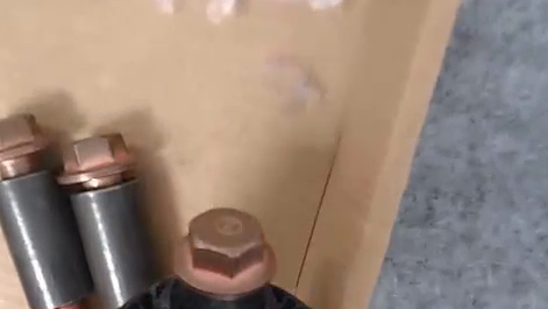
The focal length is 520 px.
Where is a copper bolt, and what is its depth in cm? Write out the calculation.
Location: (11, 142)
Opposite edges: (1, 119), (14, 176)
Span in the image = √((14 - 1)² + (176 - 119)²) = 58 px
True span ≈ 1.5 cm
Distance = focal length · true span / span in the image = 520 · 1.5 / 58 = 13.4 cm
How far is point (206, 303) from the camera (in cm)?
11.1
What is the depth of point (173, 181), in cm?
15.0
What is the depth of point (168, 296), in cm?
11.8
